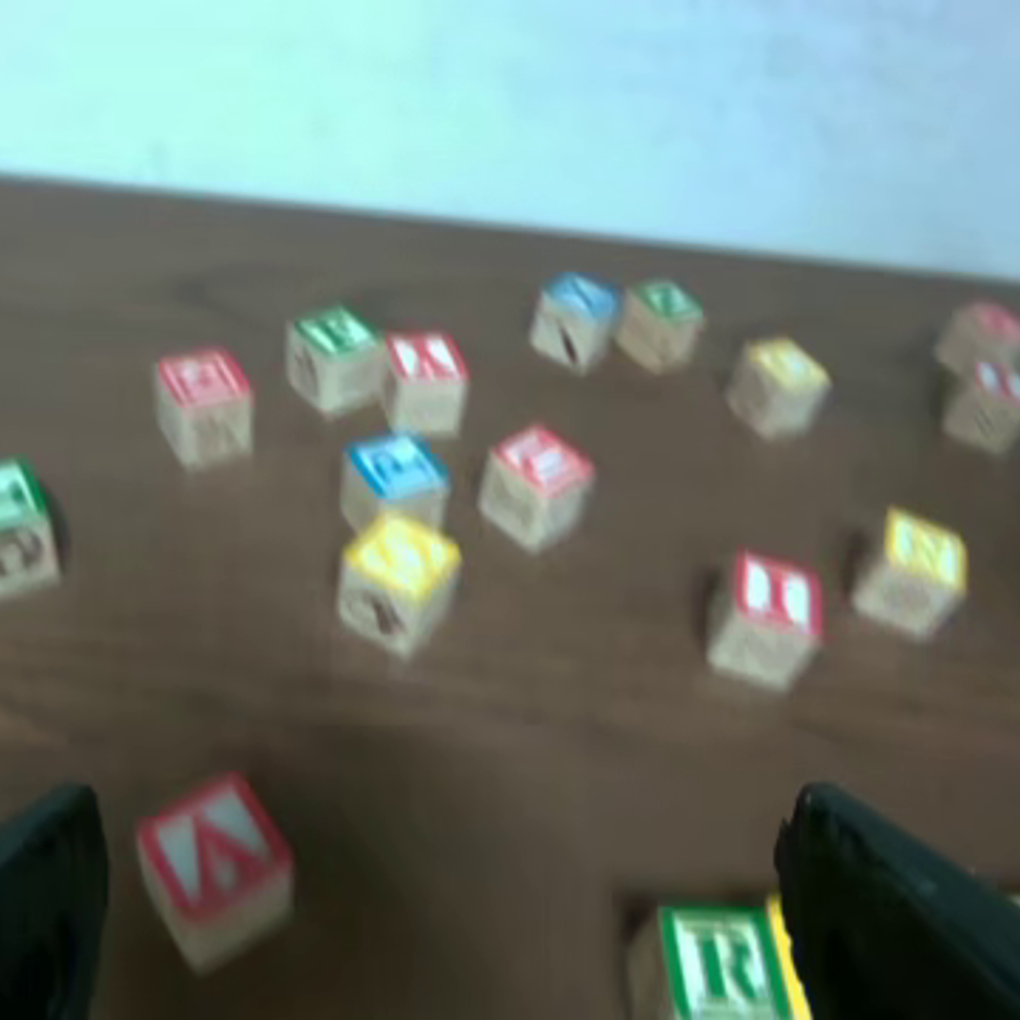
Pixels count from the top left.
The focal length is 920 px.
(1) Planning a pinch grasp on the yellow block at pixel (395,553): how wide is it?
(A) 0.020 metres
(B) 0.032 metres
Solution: (B)
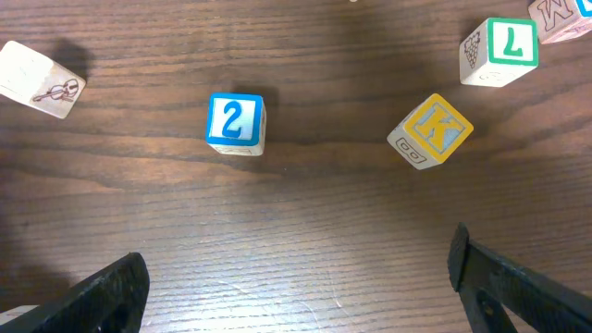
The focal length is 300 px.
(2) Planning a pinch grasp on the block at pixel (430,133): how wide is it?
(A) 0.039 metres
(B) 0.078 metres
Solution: (A)
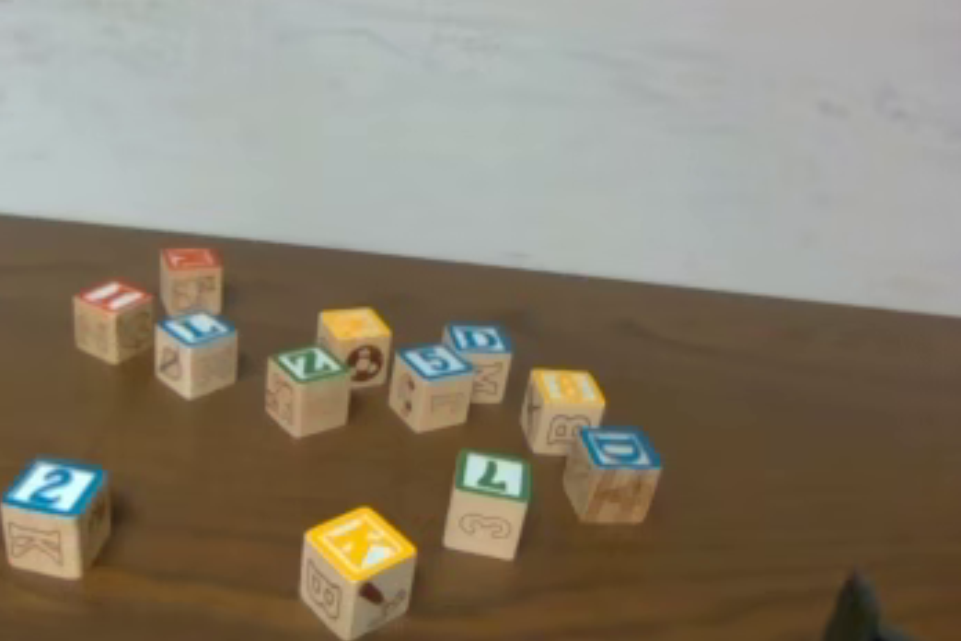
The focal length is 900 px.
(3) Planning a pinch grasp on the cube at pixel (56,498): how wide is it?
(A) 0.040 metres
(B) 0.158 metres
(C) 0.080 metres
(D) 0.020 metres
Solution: (A)
